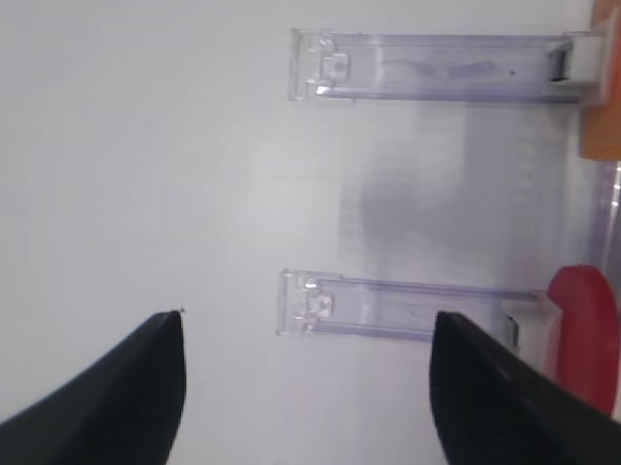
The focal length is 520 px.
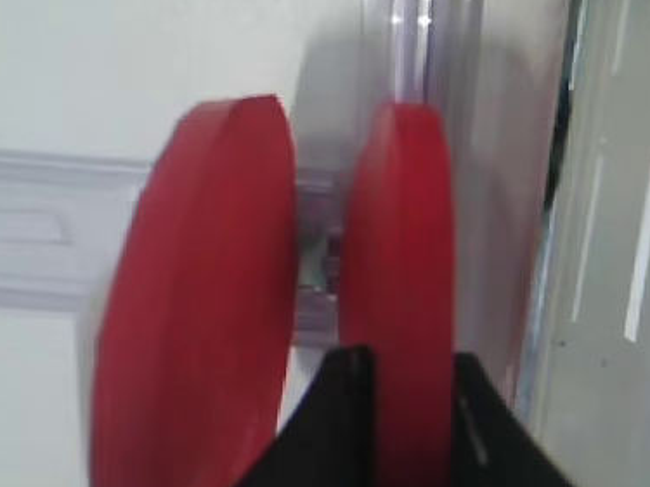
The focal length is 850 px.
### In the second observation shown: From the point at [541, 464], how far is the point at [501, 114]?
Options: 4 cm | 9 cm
9 cm

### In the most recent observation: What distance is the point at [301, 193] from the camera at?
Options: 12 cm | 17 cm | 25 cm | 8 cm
17 cm

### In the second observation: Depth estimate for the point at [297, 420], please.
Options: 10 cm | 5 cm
10 cm

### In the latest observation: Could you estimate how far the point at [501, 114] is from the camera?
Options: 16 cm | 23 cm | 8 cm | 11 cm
16 cm

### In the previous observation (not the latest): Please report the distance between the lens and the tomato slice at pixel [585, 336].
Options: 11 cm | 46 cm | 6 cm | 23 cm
23 cm

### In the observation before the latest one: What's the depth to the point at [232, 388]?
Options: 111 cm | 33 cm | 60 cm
33 cm

